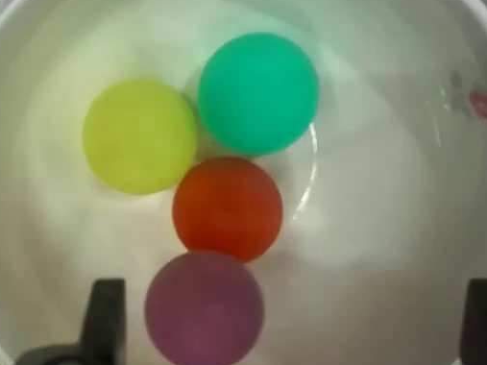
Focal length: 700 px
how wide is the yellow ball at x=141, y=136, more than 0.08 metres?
No
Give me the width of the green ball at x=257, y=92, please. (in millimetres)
Somewhere near 40 millimetres.
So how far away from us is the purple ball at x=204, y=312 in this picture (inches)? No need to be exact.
9 inches, roughly.
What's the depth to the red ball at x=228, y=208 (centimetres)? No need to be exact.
Estimated at 24 centimetres.
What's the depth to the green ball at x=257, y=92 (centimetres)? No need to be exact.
The green ball at x=257, y=92 sits about 23 centimetres away.
